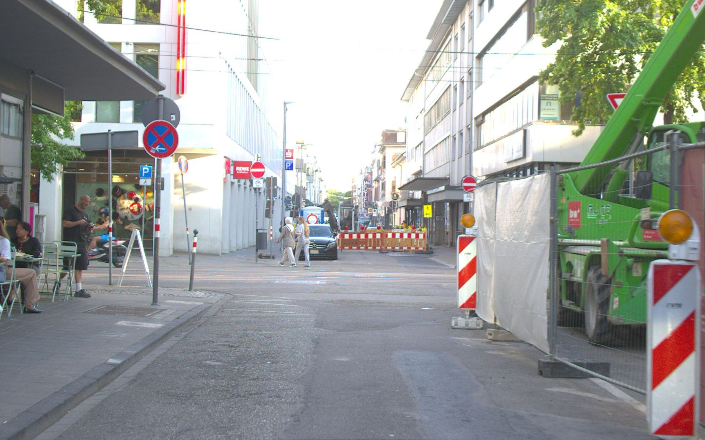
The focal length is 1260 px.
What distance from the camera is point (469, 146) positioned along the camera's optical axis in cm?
7213

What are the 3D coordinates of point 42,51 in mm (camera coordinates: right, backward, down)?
(-3969, -16223, -2111)

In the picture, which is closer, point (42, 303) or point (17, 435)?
point (17, 435)

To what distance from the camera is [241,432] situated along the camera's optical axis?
8.95m

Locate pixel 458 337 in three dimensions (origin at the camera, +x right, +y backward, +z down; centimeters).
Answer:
(137, -1594, 154)

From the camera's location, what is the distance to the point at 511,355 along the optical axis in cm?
1402

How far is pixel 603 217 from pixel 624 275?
337 cm

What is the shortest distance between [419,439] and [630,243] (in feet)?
30.9

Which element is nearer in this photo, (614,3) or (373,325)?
(373,325)

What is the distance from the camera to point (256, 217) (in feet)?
207

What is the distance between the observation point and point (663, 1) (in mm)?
38688

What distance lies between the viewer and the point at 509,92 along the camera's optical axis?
53.7 metres

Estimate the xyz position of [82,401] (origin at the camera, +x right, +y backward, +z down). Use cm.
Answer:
(-215, -1008, 148)

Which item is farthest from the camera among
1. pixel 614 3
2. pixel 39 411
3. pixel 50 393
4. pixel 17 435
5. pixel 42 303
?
pixel 614 3

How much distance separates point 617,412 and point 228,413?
308 centimetres

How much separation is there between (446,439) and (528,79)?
40.9 metres

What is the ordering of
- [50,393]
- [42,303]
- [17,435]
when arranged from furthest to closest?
[42,303], [50,393], [17,435]

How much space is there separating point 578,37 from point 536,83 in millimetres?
3288

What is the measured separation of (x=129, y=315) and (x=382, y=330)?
3571 mm

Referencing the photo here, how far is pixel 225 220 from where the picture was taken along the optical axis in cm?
4775

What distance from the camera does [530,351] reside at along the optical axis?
1447 centimetres

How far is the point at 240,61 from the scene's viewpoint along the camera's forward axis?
50.6 meters

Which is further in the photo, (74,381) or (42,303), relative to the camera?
(42,303)
